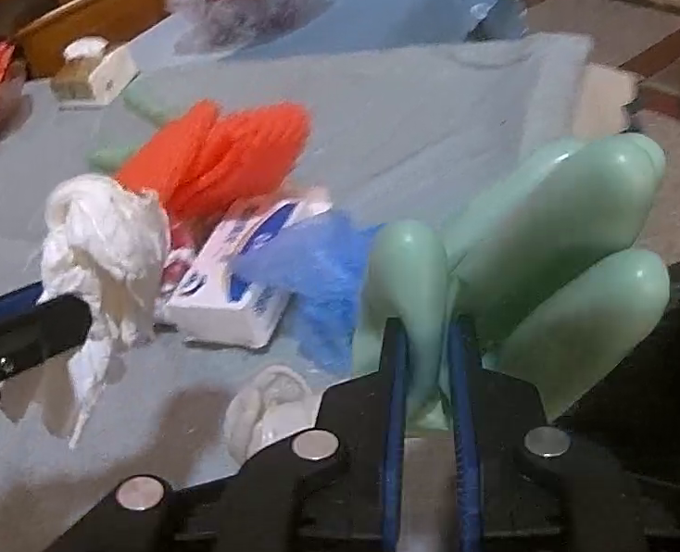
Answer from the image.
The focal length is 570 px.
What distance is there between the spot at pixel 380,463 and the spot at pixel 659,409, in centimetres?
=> It's about 25.2 centimetres.
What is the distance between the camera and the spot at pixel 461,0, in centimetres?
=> I'd say 89.5 centimetres.
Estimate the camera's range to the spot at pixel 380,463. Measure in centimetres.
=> The spot at pixel 380,463 sits about 8.4 centimetres away.
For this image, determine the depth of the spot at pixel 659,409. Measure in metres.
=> Estimated at 0.269 metres.
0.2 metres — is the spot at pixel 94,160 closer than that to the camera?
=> no
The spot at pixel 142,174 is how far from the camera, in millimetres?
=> The spot at pixel 142,174 sits about 332 millimetres away.
